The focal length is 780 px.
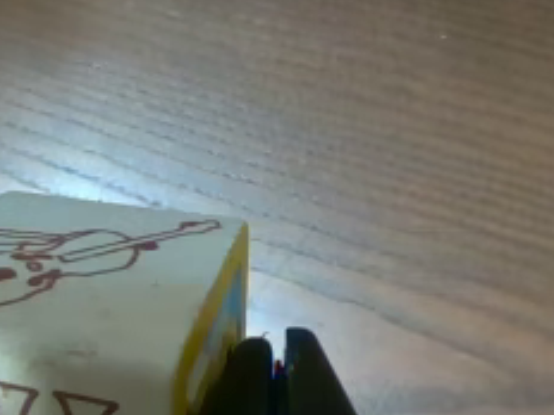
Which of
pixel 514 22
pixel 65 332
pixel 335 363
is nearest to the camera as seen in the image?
pixel 65 332

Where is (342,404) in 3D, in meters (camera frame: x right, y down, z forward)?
(0.006, 0.019, 0.079)

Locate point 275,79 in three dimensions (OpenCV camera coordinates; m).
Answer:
(0.000, -0.041, 0.245)

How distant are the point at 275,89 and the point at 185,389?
17.7cm

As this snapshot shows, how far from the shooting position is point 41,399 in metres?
0.078

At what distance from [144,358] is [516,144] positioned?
19.6 centimetres

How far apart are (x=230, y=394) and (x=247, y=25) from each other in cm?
17.9

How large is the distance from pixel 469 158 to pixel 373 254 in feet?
0.143

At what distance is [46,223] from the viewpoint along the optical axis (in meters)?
0.100

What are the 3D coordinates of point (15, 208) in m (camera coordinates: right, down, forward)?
(-0.035, 0.000, 0.102)

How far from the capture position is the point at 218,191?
254 mm

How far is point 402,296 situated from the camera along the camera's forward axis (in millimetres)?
260

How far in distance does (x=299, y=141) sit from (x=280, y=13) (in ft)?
0.136

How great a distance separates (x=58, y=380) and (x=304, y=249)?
18.3 centimetres

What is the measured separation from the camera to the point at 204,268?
9.2cm

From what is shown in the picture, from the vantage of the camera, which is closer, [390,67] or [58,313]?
[58,313]

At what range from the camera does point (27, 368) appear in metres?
0.077

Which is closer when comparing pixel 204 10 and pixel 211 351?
pixel 211 351

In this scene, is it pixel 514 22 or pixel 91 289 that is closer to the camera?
pixel 91 289

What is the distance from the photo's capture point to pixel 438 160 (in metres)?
0.250

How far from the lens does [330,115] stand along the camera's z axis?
247 mm

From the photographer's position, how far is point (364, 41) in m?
0.242

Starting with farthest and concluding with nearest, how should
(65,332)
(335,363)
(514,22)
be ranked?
(335,363)
(514,22)
(65,332)
